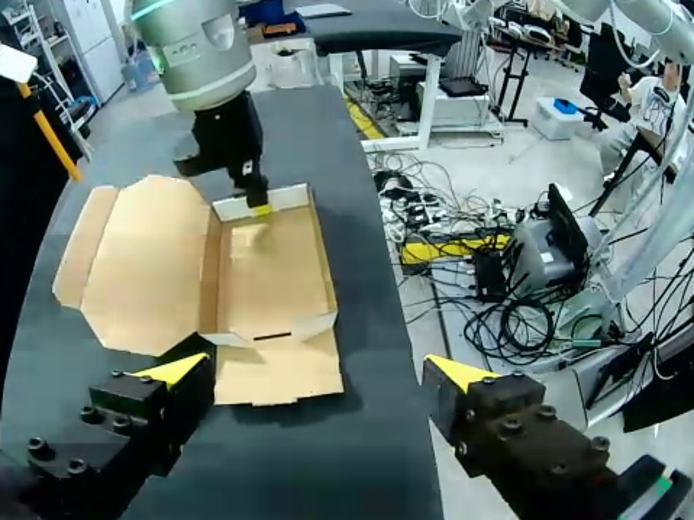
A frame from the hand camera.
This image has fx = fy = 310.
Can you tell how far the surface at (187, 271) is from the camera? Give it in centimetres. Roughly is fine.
From where the picture was taken, the surface at (187, 271) is about 33 centimetres away.

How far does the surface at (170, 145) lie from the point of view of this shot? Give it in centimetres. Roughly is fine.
Looking through the camera, the surface at (170, 145) is about 56 centimetres away.

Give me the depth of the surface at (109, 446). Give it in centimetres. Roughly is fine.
From where the picture was taken, the surface at (109, 446) is about 4 centimetres away.

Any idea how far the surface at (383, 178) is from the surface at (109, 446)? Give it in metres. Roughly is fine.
A straight line from the surface at (383, 178) to the surface at (109, 446) would be 1.55 metres long.

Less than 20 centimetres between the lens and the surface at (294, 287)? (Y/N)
N

